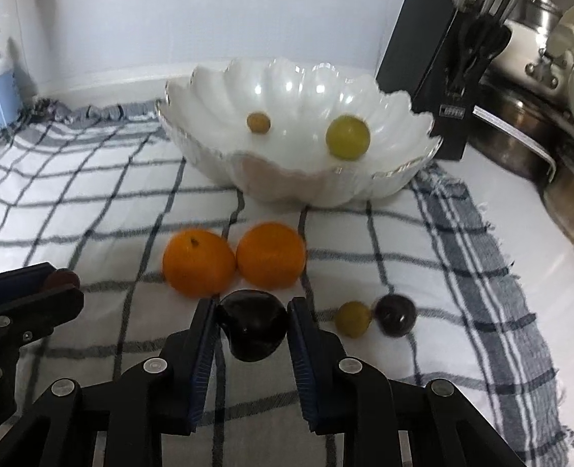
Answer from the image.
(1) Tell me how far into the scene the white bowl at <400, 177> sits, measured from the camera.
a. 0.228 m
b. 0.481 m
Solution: a. 0.228 m
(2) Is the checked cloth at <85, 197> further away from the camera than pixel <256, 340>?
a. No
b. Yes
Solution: b. Yes
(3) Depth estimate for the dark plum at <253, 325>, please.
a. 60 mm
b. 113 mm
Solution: b. 113 mm
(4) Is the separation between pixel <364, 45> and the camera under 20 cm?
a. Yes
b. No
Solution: b. No
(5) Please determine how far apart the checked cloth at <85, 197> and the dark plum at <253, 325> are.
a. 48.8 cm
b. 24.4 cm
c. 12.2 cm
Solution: b. 24.4 cm
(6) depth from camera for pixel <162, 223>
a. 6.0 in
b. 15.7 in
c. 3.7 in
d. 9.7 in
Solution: d. 9.7 in
